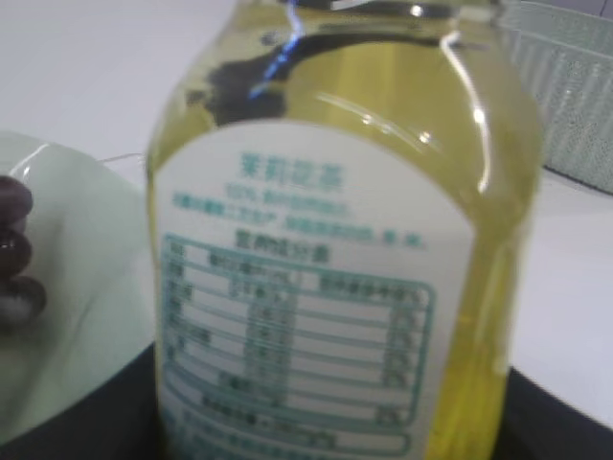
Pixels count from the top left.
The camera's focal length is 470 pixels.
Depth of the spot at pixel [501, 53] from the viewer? ~36.3cm
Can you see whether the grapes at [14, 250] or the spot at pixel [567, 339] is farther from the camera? the spot at pixel [567, 339]
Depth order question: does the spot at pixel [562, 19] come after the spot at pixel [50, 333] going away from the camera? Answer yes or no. yes
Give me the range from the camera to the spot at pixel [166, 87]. ~42.0cm
